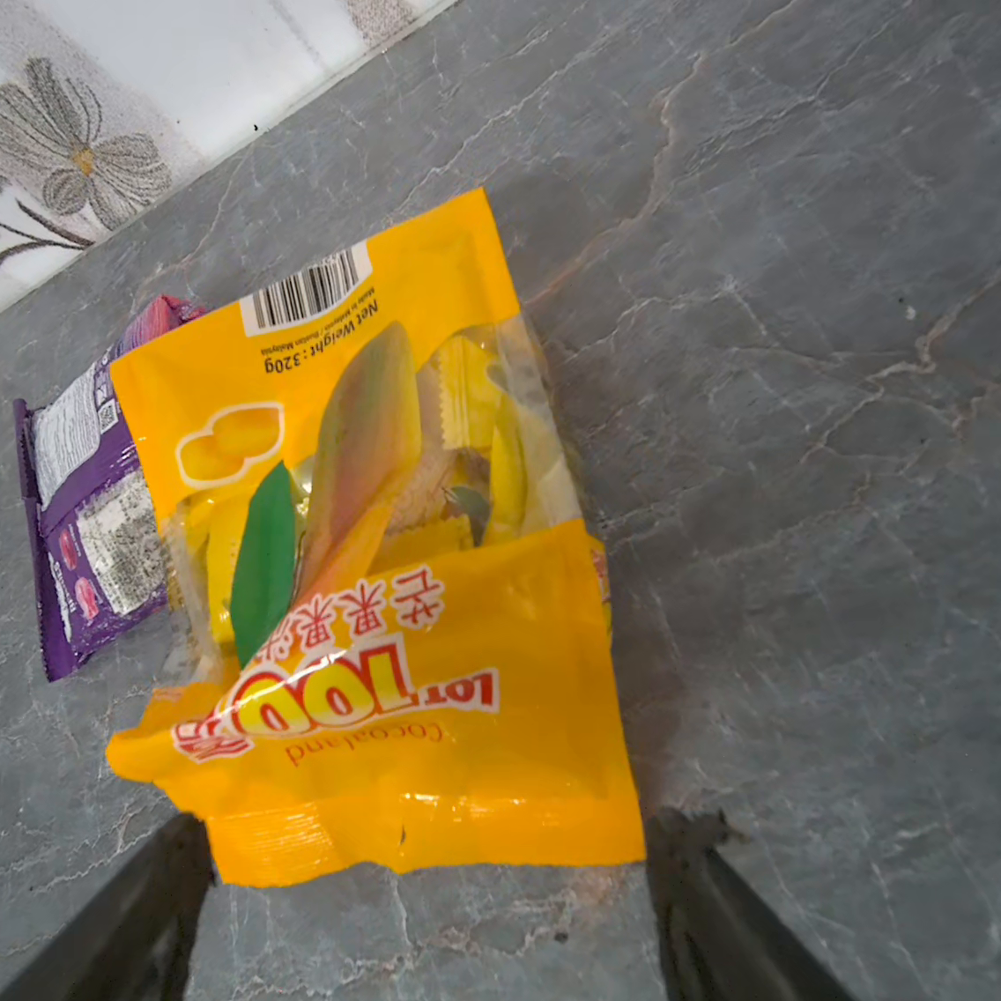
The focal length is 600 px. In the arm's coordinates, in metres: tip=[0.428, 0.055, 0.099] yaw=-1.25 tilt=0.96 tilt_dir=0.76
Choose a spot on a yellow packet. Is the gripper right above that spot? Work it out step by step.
Yellow packet: at (375, 570)
Spot straight below the gripper: (546, 816)
Error right in the image ≈ -0.016 m
Error up in the image ≈ 0.047 m
Image right, in the arm's axes = (cos(yaw), sin(yaw)) = (cos(-1.25), sin(-1.25)) = (0.315, -0.949)
Image up, in the arm's axes = (-sin(yaw), cos(yaw)) = (0.949, 0.315)
Move = error right · image right + error up · image up = -0.016 · (0.315, -0.949) + 0.047 · (0.949, 0.315) = (0.040, 0.030) m
Target = tip + move = (0.428, 0.055) + (0.040, 0.030) = (0.468, 0.085) m
Length of the move = √(0.040² + 0.030²) = 0.050 m
Lined up (within 0.02 m)? 0.050 ≥ 0.02, so no
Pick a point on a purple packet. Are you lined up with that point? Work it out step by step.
Purple packet: at (86, 522)
Spot straight below the gripper: (546, 816)
Error right in the image ≈ -0.203 m
Error up in the image ≈ 0.105 m
Image right, in the arm's axes = (cos(yaw), sin(yaw)) = (cos(-1.25), sin(-1.25)) = (0.315, -0.949)
Image up, in the arm's axes = (-sin(yaw), cos(yaw)) = (0.949, 0.315)
Move = error right · image right + error up · image up = -0.203 · (0.315, -0.949) + 0.105 · (0.949, 0.315) = (0.036, 0.226) m
Target = tip + move = (0.428, 0.055) + (0.036, 0.226) = (0.464, 0.281) m
Length of the move = √(0.036² + 0.226²) = 0.229 m
Lined up (within 0.02 m)? 0.229 ≥ 0.02, so no
